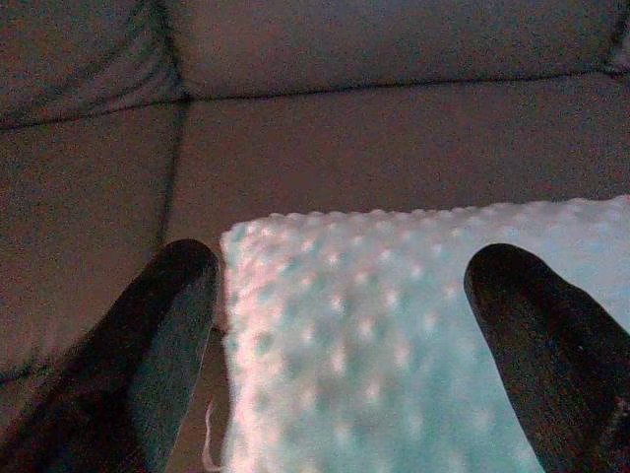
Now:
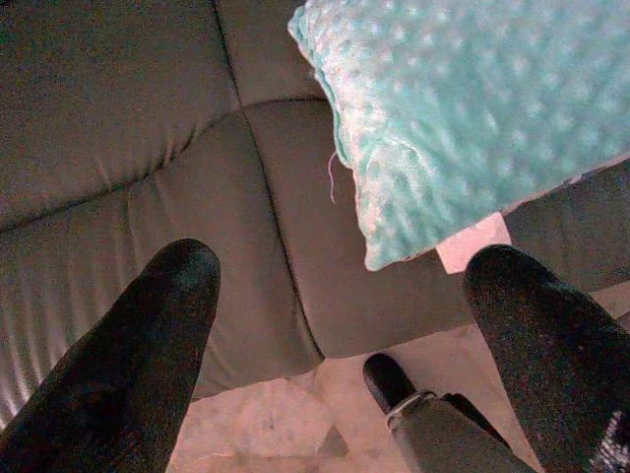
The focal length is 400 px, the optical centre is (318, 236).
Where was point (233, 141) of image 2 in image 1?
hidden
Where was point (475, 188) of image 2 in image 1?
out of view
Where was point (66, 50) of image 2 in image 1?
out of view
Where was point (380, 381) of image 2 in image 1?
out of view
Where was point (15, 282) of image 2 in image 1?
out of view
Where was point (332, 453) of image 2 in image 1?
out of view
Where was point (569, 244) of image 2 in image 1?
out of view
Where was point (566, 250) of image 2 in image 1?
out of view
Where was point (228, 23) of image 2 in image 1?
[167, 214]
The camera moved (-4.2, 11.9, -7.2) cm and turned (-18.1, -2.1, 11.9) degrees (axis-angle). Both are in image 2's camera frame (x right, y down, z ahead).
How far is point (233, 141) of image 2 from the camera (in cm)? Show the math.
Same point in image 1: hidden, so can't triangulate
Depth by eye ≈ 37.9 cm
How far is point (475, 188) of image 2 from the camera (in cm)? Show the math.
Same point in image 1: out of view, so can't triangulate
Depth by eye ≈ 24.0 cm
